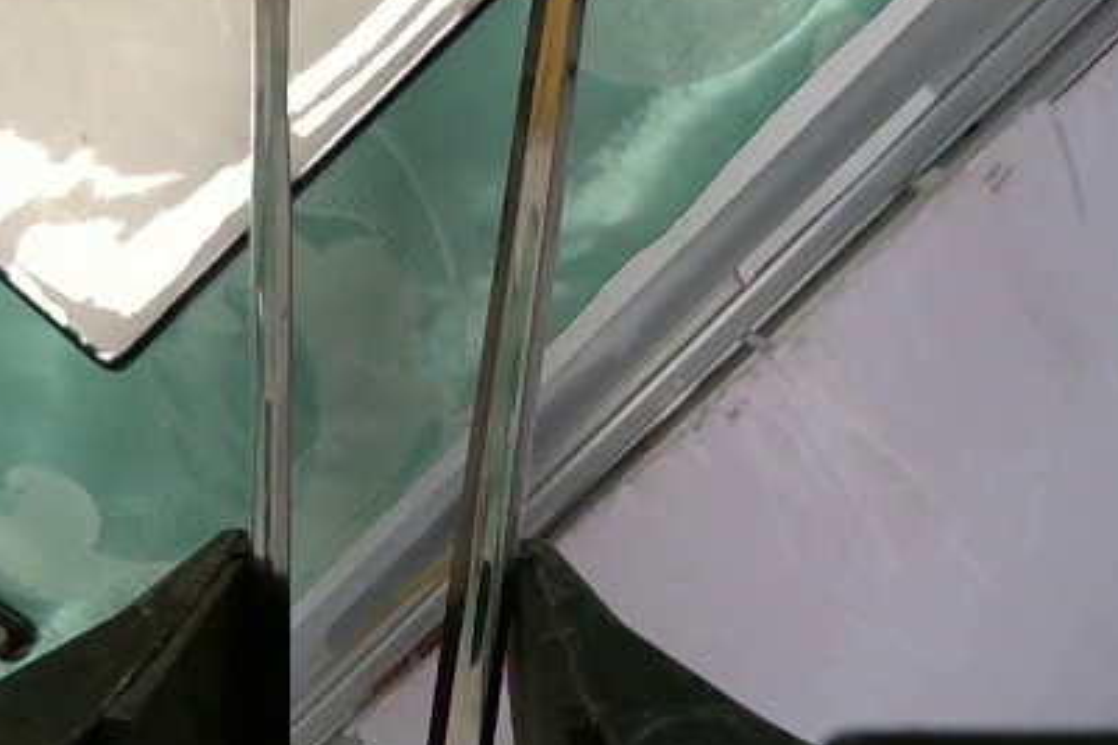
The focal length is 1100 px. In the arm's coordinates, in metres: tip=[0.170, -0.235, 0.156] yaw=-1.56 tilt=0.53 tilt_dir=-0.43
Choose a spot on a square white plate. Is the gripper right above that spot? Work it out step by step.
Square white plate: at (48, 85)
Where the gripper would land: (271, 297)
Gap right in the picture: about -0.046 m
Gap up in the picture: about 0.052 m
Picture right, in the arm's axes = (cos(yaw), sin(yaw)) = (cos(-1.56), sin(-1.56)) = (0.011, -1.000)
Picture up, in the arm's axes = (-sin(yaw), cos(yaw)) = (1.000, 0.011)
Move = gap right * picture right + gap up * picture up = -0.046 * (0.011, -1.000) + 0.052 * (1.000, 0.011) = (0.051, 0.047) m
Goal = tip + move = (0.170, -0.235) + (0.051, 0.047) = (0.221, -0.188) m
Length of the move = sqrt(0.051^2 + 0.047^2) = 0.069 m
Lined up (within 0.02 m)? 0.069 >= 0.02, so no
